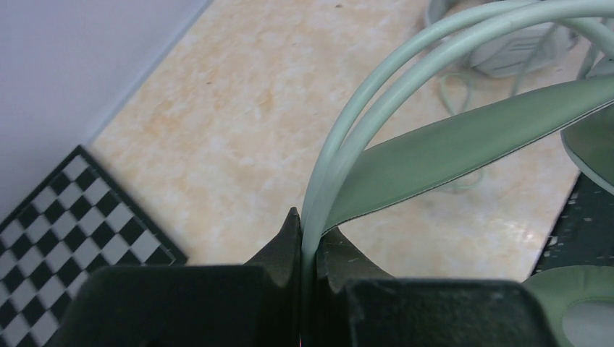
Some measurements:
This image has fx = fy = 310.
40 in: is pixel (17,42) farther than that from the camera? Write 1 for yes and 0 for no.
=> 0
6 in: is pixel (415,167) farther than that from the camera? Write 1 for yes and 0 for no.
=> 0
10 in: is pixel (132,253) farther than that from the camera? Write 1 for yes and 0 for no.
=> 1
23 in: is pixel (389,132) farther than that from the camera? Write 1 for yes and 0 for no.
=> 0
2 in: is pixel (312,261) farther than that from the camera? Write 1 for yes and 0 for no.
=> 1
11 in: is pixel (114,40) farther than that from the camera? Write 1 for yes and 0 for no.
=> 1
